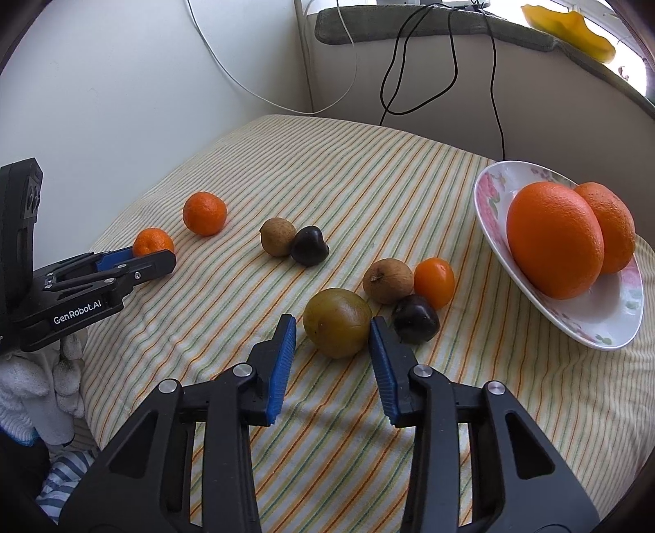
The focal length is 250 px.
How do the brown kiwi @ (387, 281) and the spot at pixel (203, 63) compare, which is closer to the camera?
the brown kiwi @ (387, 281)
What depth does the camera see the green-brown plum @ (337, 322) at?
10.8 cm
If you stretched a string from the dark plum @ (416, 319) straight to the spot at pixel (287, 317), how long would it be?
6.1 cm
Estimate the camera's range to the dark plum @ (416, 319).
11.4 cm
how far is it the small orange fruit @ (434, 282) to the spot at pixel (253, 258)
12.2 cm
